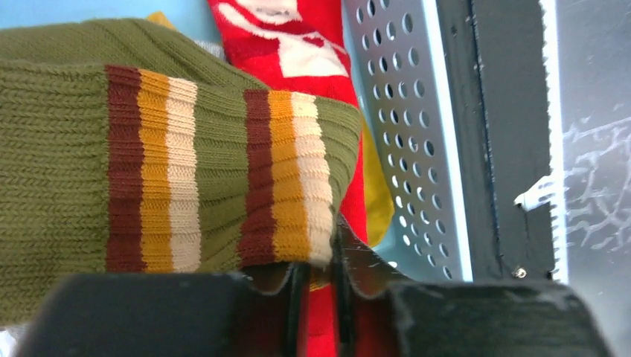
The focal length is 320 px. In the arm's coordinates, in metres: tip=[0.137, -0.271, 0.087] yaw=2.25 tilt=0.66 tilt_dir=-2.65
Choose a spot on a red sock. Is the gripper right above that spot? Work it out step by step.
Red sock: at (281, 33)
Spot straight below the gripper: (306, 184)
Offset right in the image ≈ -0.015 m
Offset up in the image ≈ 0.090 m
Image right, in the arm's axes = (cos(yaw), sin(yaw)) = (cos(2.25), sin(2.25)) = (-0.628, 0.778)
Image up, in the arm's axes = (-sin(yaw), cos(yaw)) = (-0.778, -0.628)
Move = offset right · image right + offset up · image up = -0.015 · (-0.628, 0.778) + 0.090 · (-0.778, -0.628) = (-0.061, -0.068) m
Goal = tip + move = (0.137, -0.271) + (-0.061, -0.068) = (0.076, -0.339) m
Length of the move = √((-0.061)² + (-0.068)²) = 0.091 m
Lined up (within 0.02 m)? 0.091 ≥ 0.02, so no
